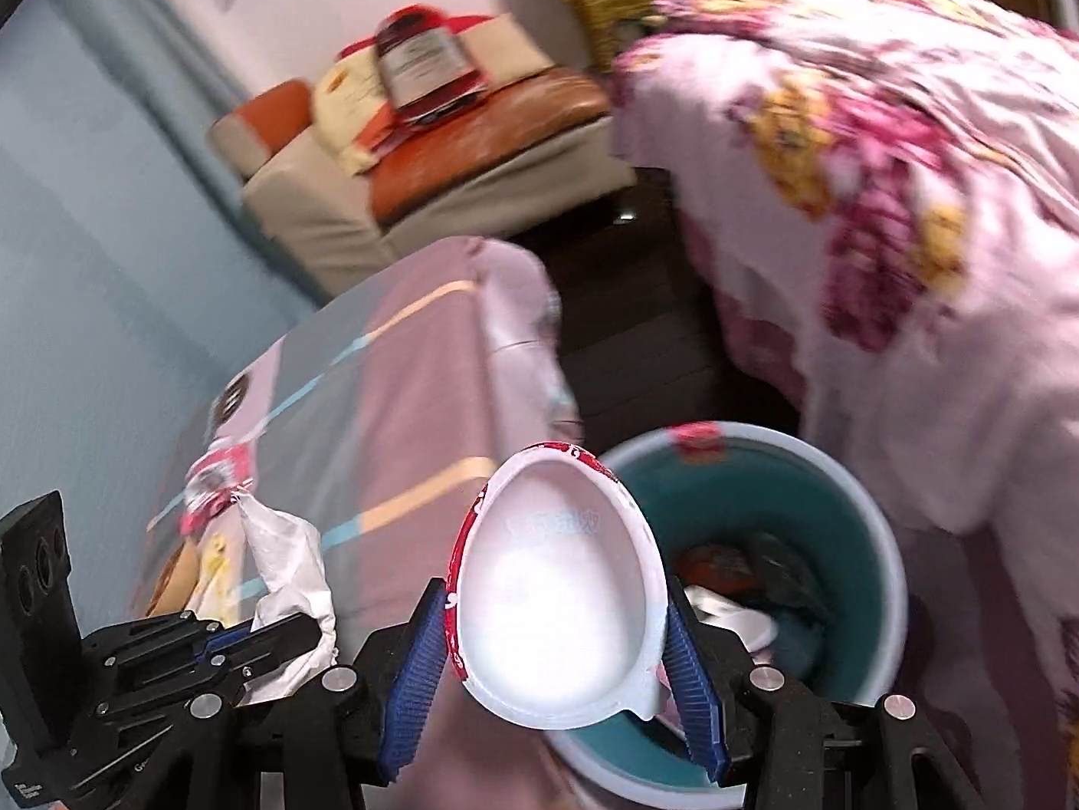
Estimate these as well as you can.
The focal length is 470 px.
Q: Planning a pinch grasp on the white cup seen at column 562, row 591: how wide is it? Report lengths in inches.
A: 2.1 inches
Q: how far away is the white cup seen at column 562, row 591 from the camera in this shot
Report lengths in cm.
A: 11.6 centimeters
